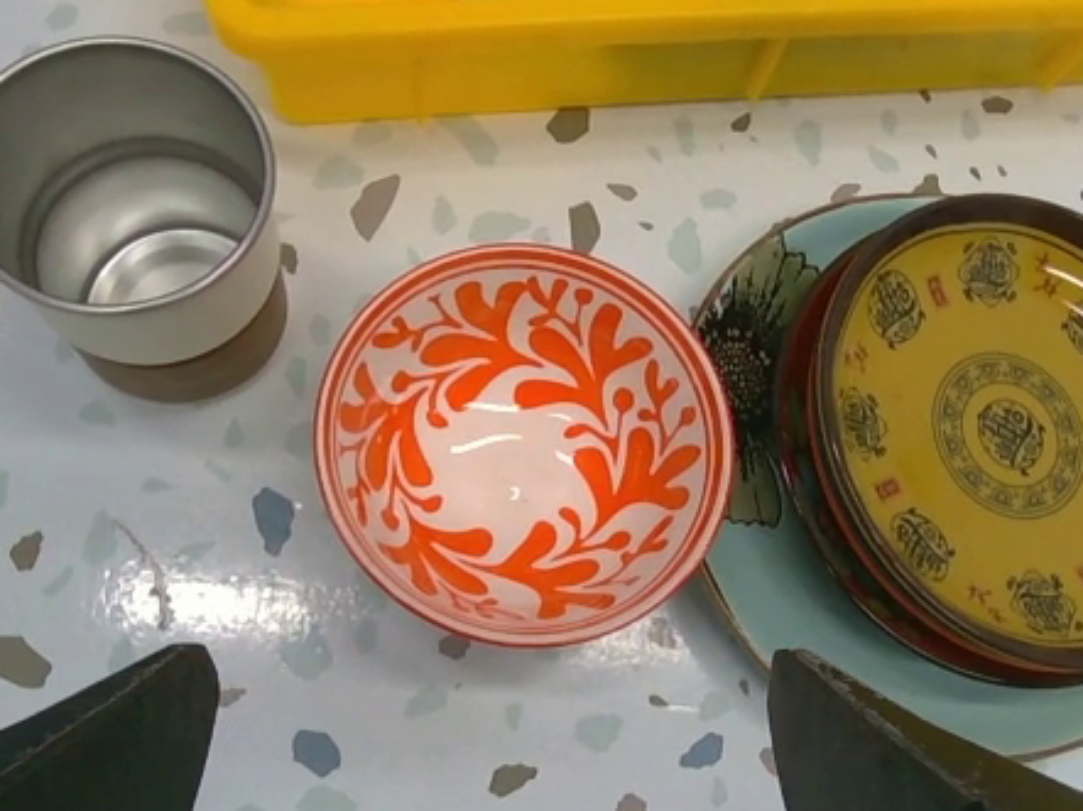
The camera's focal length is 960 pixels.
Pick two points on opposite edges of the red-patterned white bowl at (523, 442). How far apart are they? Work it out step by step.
Physical size ≈ 11.4 cm
Edge pixels: (314, 445), (733, 445)
Size in pixels = 733 - 314 = 419 px
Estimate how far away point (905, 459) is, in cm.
28.7
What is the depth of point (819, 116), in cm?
36.8
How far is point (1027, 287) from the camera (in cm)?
31.2
